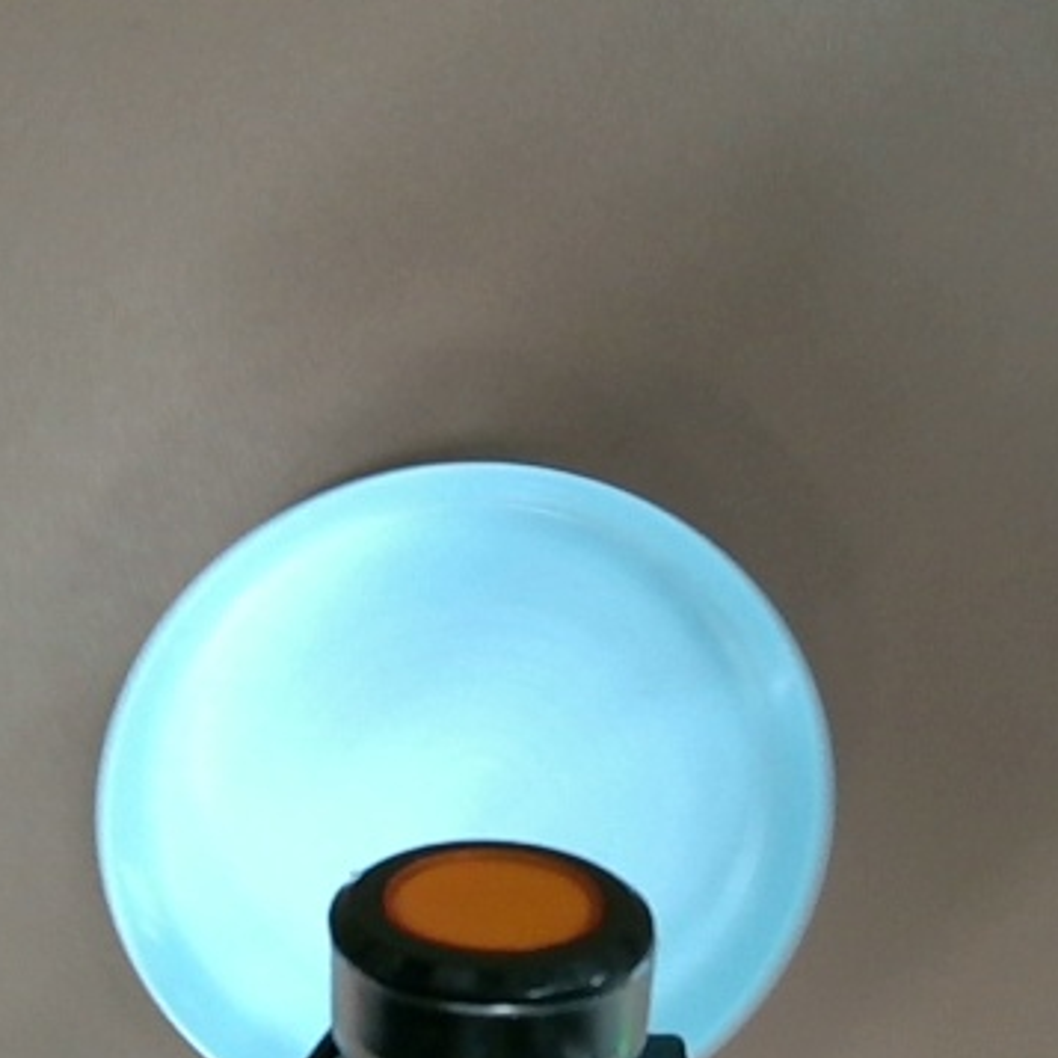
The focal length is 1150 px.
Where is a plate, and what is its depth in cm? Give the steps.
Location: (440, 653)
Edge pixels: (100, 801), (826, 738)
Size in pixels = sqrt((826 - 100)**2 + (801 - 738)**2) = 729 px
Real size ~ 18.7 cm
Depth = focal length * real size / size in pixels = 1150 * 18.7 / 729 = 29.5 cm
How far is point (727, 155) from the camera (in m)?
0.277
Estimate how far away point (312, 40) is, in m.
0.255
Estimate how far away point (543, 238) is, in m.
0.275
